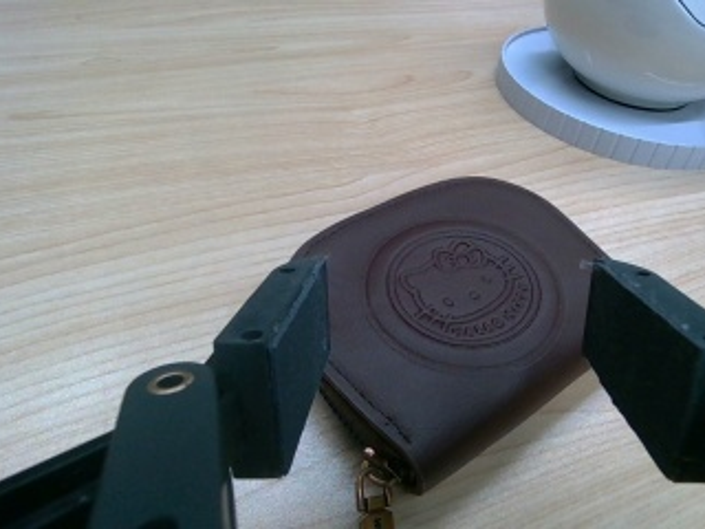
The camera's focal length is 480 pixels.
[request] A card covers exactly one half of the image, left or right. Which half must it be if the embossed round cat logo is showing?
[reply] left
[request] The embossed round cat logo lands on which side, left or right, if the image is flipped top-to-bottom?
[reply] right
